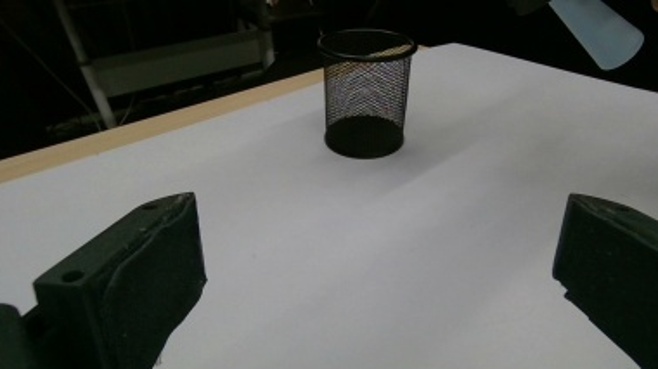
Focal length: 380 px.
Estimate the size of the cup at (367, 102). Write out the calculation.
Actual size ~ 12.8 cm
Endpoints: (367, 30), (367, 158)
Size in pixels = 158 - 30 = 128 px
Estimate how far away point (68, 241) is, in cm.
27.9
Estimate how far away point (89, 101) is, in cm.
168.7
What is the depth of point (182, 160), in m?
0.368
